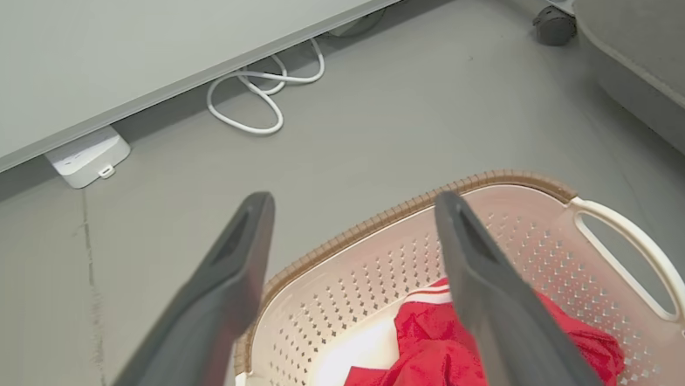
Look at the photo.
Input: Which is further off, pixel (530, 320) or pixel (224, 148)?
a. pixel (530, 320)
b. pixel (224, 148)
Output: b. pixel (224, 148)
Input: Which lies at the greater depth: pixel (33, 378) or pixel (176, 137)?
a. pixel (33, 378)
b. pixel (176, 137)
Output: b. pixel (176, 137)
Input: Which of these is closer to the viewer: pixel (89, 205) or pixel (37, 373)?
a. pixel (37, 373)
b. pixel (89, 205)
Output: a. pixel (37, 373)
Input: How far off is pixel (421, 140) from whoever took this picture?
a. 585 mm
b. 68 mm
c. 139 mm
d. 286 mm
Output: a. 585 mm
Input: Pixel (530, 320) is how far from pixel (176, 137)?
a. 362 mm
b. 652 mm
Output: b. 652 mm
